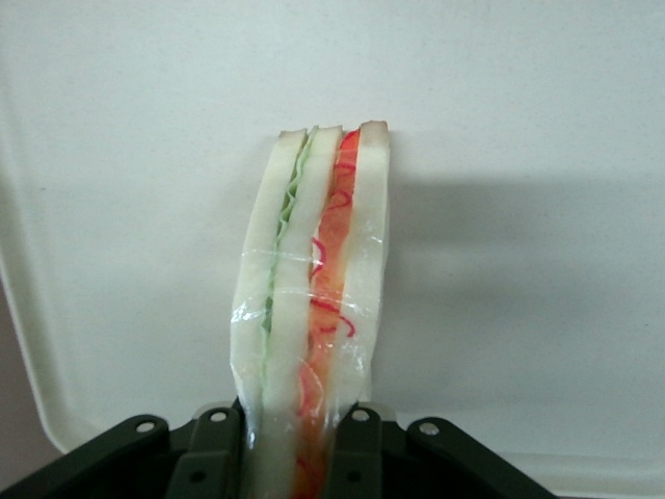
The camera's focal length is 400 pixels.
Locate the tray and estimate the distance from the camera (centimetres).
x=520, y=156, 18 centimetres
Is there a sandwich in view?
yes
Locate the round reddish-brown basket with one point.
No round reddish-brown basket in view, so I can't say.
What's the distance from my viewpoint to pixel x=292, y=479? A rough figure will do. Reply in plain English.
Looks like 11 centimetres.
